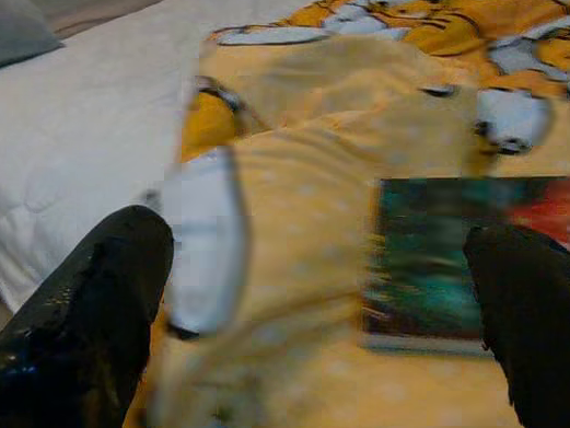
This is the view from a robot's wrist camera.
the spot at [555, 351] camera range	7.2 cm
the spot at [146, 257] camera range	8.8 cm
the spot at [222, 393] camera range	22.7 cm
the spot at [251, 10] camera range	99.7 cm
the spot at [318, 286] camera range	25.4 cm
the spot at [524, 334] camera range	8.1 cm
